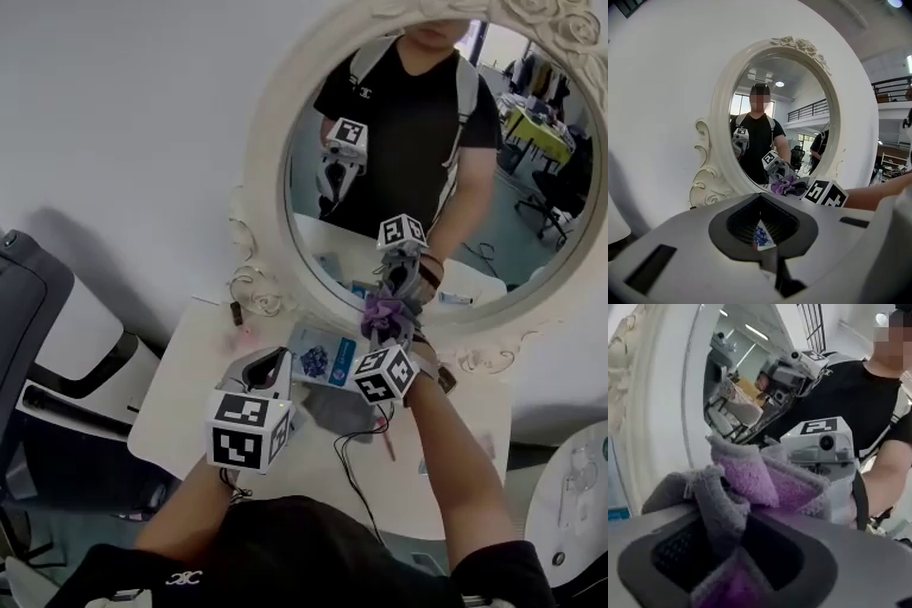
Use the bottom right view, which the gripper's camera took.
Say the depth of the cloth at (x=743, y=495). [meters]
Approx. 0.097 m
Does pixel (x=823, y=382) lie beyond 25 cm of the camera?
Yes
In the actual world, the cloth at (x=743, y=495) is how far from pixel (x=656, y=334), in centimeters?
Approx. 15.1 cm
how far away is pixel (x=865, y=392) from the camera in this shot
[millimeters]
Approx. 464 mm
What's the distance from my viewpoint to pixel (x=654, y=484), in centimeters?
Approx. 10.8 cm
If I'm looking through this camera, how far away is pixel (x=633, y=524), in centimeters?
Approx. 6.4 cm
